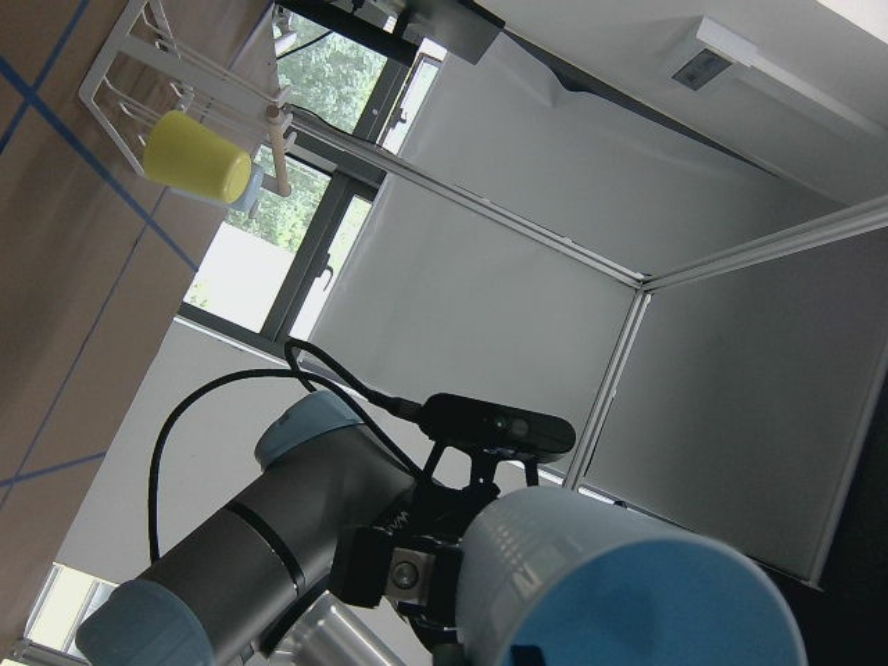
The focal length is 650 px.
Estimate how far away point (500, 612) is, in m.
0.193
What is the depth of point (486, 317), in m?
2.734
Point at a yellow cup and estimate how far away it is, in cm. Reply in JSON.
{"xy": [186, 156], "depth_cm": 63.3}
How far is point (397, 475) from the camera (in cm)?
49.2
